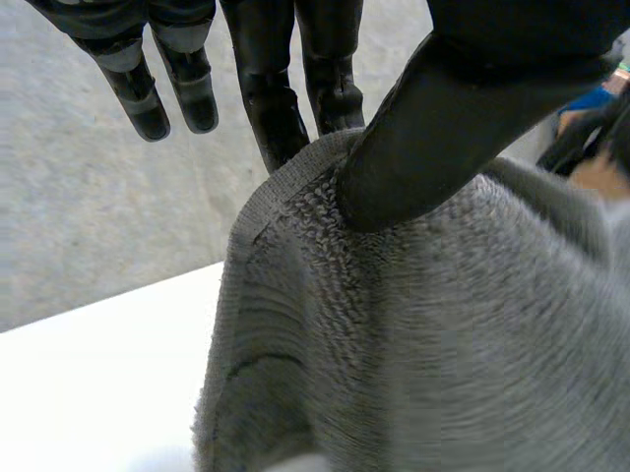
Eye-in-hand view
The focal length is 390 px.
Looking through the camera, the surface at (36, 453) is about 301 mm away.
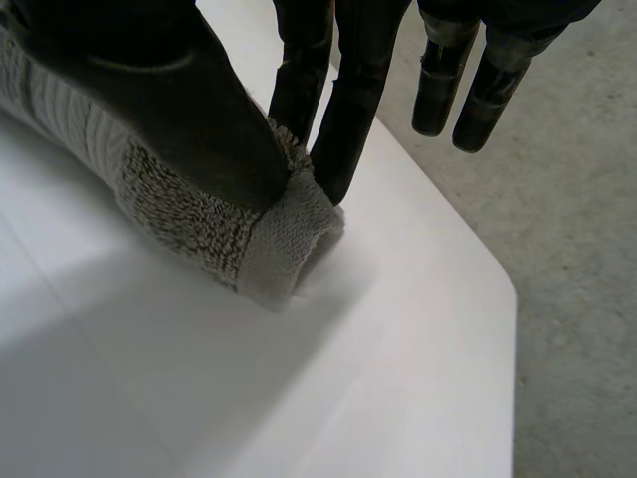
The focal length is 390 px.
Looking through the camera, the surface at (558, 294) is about 561 mm away.
